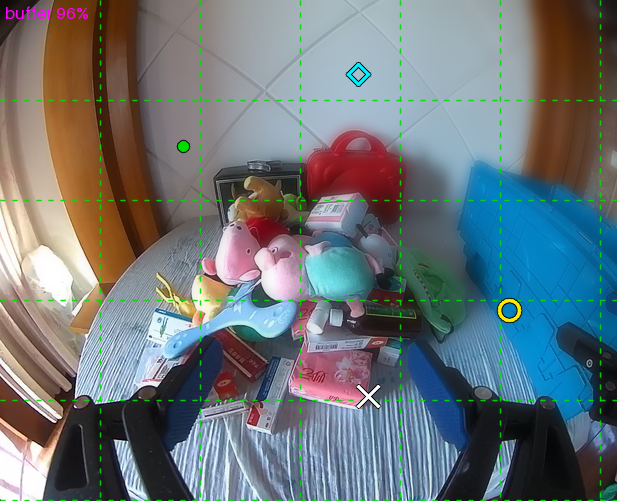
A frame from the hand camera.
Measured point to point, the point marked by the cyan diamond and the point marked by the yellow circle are 77.7 cm apart.
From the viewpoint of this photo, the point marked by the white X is 36.4 cm away.
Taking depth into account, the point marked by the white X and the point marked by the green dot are 90.2 cm apart.
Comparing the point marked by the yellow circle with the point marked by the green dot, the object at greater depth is the point marked by the green dot.
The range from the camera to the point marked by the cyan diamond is 66.9 cm.
